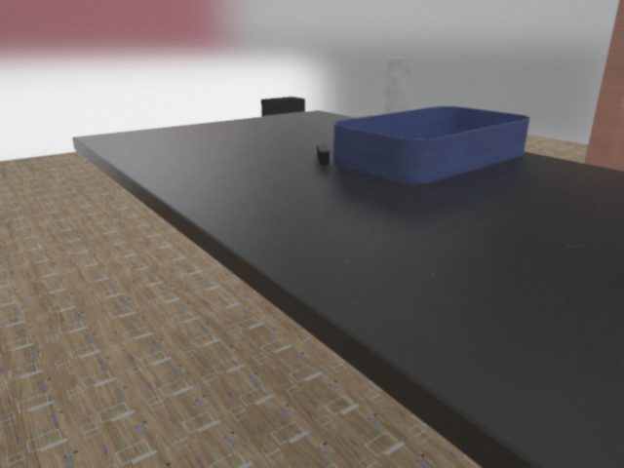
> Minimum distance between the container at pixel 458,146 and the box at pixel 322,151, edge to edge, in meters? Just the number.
0.01
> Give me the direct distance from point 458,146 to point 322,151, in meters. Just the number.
0.22
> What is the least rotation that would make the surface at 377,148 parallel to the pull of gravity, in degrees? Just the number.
0
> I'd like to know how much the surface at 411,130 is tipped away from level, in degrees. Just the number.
90
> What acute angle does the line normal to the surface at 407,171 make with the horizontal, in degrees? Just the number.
0
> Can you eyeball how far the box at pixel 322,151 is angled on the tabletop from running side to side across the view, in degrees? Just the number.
85
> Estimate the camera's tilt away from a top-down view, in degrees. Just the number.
68
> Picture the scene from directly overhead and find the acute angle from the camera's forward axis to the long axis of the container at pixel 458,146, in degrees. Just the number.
50
